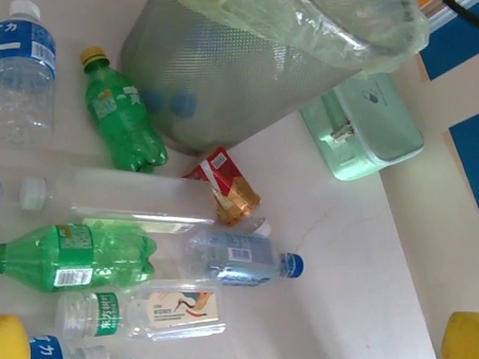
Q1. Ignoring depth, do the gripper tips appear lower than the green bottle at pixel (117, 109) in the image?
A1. Yes.

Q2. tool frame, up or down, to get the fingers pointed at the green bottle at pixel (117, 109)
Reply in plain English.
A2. To aim directly at the green bottle at pixel (117, 109), the end effector must shift, in its own frame, down.

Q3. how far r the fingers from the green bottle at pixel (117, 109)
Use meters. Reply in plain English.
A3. The green bottle at pixel (117, 109) sits 0.402 metres from the gripper's fingertips.

